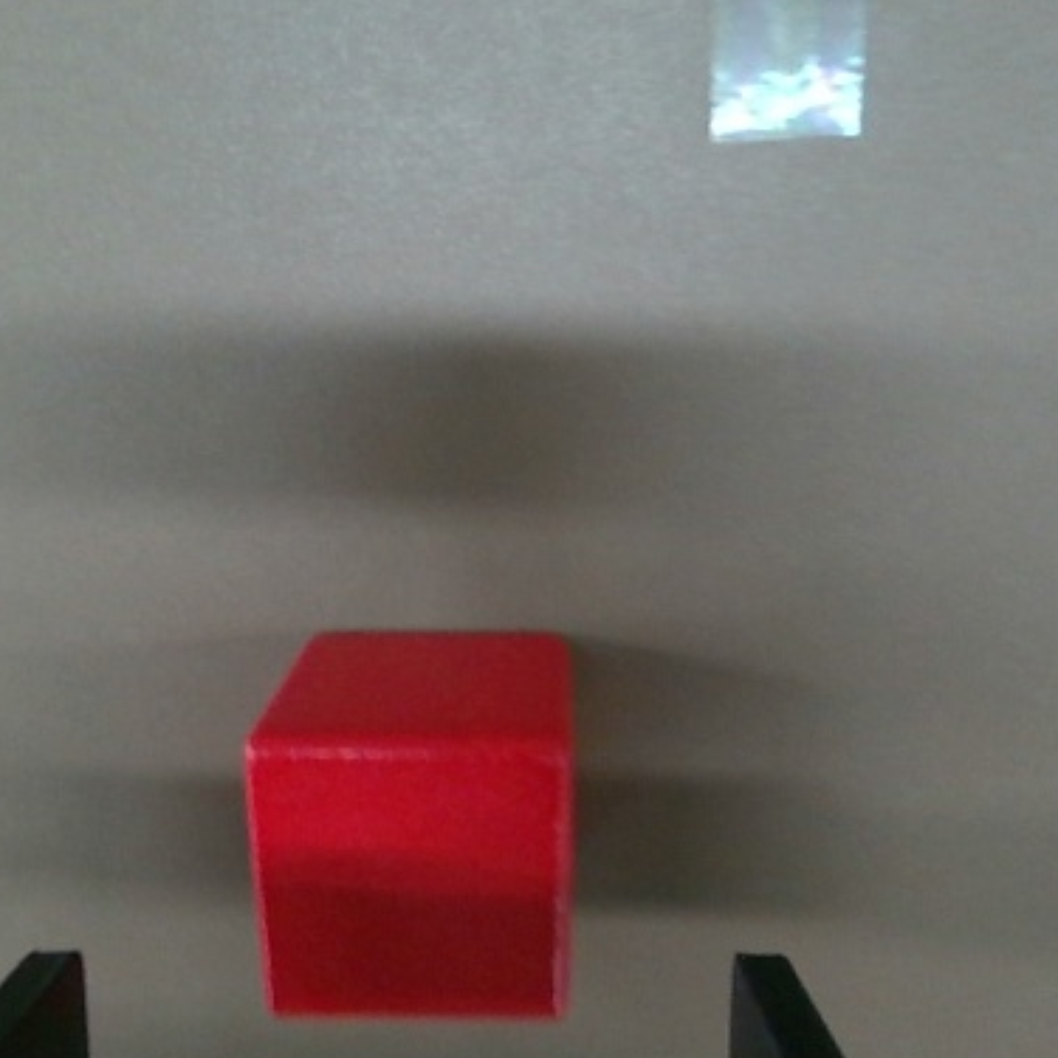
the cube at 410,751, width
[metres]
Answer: About 0.048 metres
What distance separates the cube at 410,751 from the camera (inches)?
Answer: About 6.4 inches
